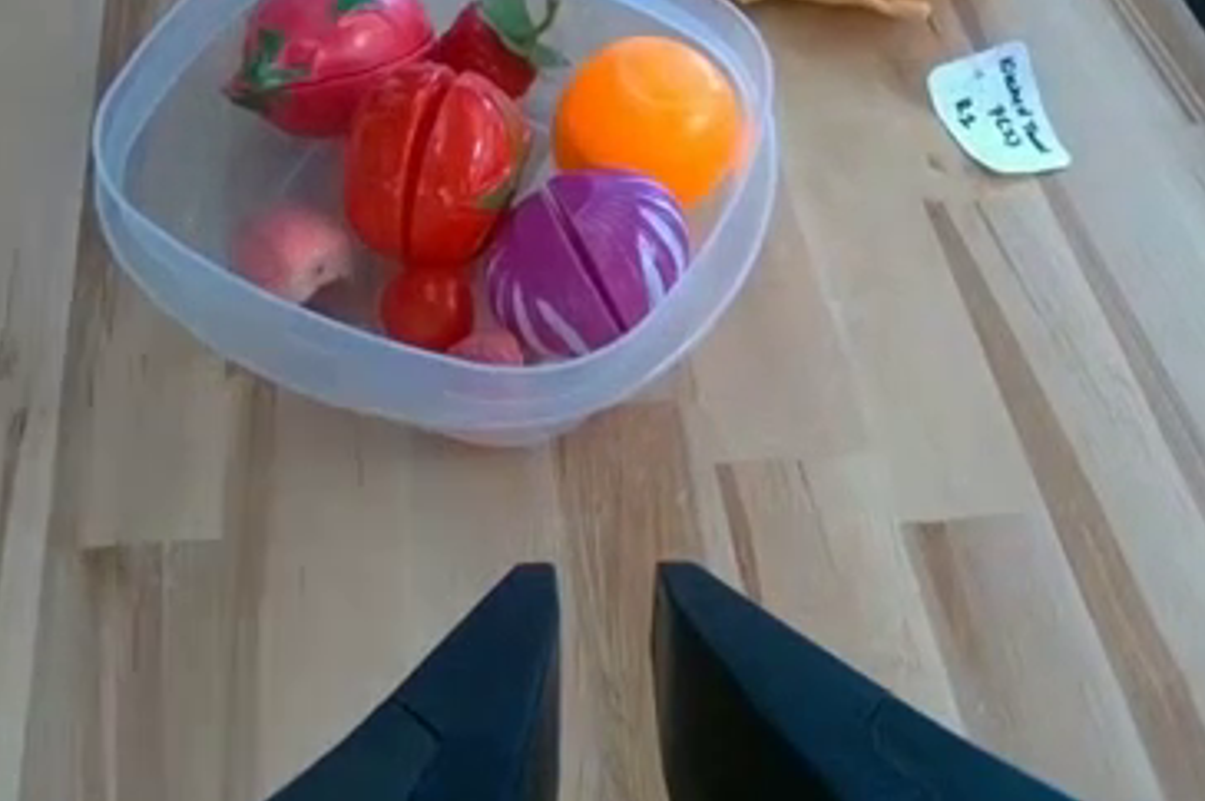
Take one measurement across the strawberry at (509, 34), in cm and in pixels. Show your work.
Actual span ≈ 3.4 cm
Edges: (461, 10), (565, 62)
Span in the image = √((565 − 461)² + (62 − 10)²) = 116 px
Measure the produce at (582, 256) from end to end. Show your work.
Actual span ≈ 5.5 cm
Edges: (509, 330), (657, 183)
Span in the image = √((657 − 509)² + (330 − 183)²) = 209 px
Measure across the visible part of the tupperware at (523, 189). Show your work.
Actual span ≈ 19.8 cm
Edges: (130, 58), (748, 264)
Span in the image = √((748 − 130)² + (264 − 58)²) = 651 px
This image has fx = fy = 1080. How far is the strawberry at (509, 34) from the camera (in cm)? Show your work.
Depth = focal length × actual span ÷ span in the image = 1080 × 3.4 ÷ 116 = 31.7 cm
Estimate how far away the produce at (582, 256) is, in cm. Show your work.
Depth = focal length × actual span ÷ span in the image = 1080 × 5.5 ÷ 209 = 28.4 cm
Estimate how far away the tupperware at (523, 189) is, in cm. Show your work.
Depth = focal length × actual span ÷ span in the image = 1080 × 19.8 ÷ 651 = 32.8 cm
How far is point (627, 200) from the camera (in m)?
0.279
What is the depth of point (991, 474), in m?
0.303
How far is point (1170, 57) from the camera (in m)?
0.405
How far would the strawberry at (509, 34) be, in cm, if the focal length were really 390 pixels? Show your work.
Depth = focal length × actual span ÷ span in the image = 390 × 3.4 ÷ 116 = 11.4 cm
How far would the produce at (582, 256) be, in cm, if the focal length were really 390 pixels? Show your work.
Depth = focal length × actual span ÷ span in the image = 390 × 5.5 ÷ 209 = 10.3 cm
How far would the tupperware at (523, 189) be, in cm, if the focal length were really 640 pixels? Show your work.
Depth = focal length × actual span ÷ span in the image = 640 × 19.8 ÷ 651 = 19.5 cm
